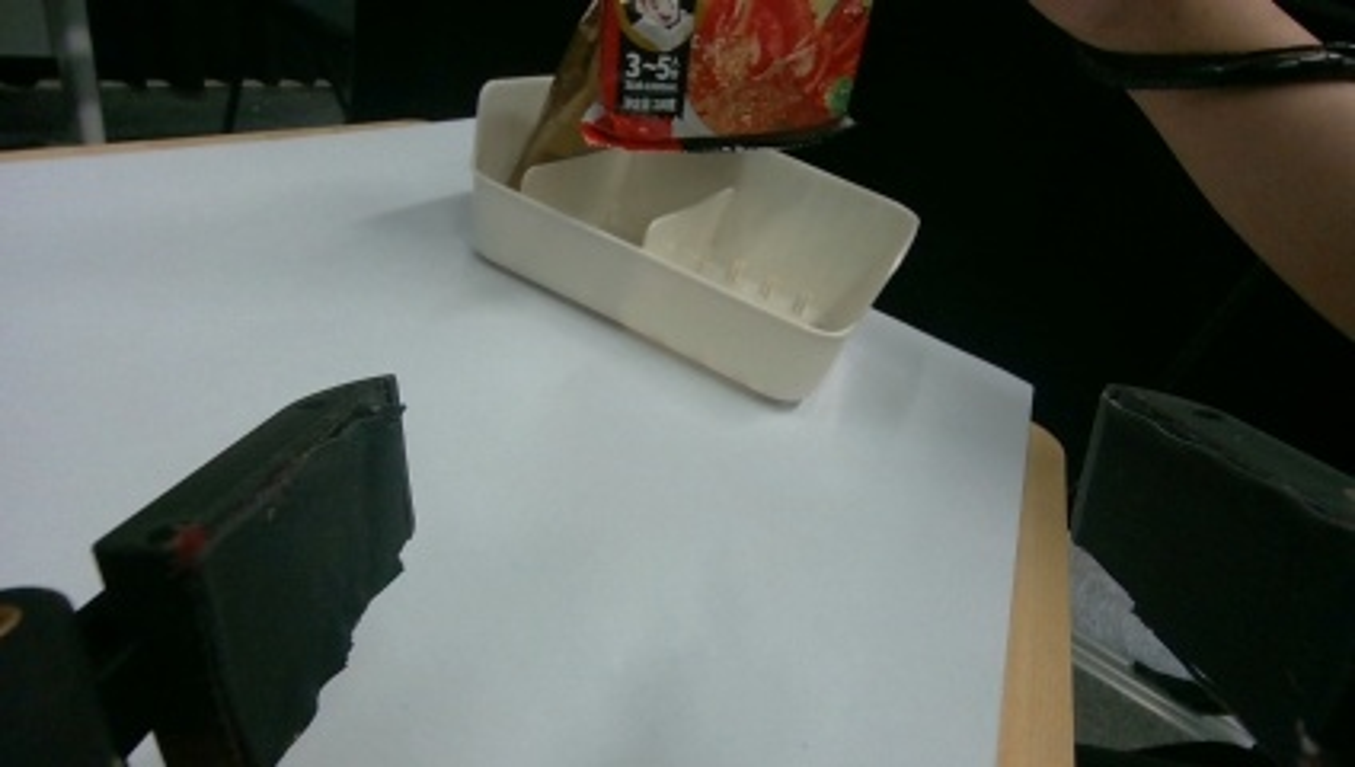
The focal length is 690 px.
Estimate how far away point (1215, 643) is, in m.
0.072
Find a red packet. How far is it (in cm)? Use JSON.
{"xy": [727, 71], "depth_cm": 33.6}
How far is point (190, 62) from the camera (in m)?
1.961
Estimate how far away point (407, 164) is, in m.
0.480
